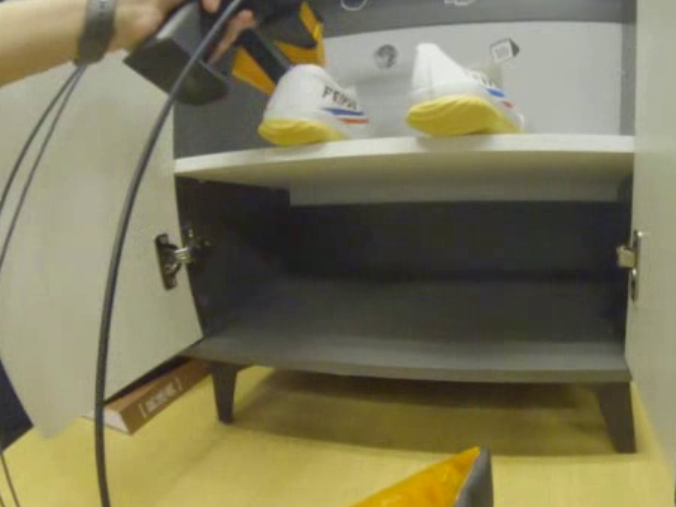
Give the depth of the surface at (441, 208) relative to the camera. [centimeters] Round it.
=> 65 cm.
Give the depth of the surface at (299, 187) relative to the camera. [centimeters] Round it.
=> 73 cm.
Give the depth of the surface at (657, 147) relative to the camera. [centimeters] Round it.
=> 24 cm.
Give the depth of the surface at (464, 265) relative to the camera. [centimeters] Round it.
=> 65 cm.
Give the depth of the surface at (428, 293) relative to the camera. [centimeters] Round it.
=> 58 cm.
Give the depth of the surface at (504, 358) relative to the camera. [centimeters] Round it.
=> 38 cm.
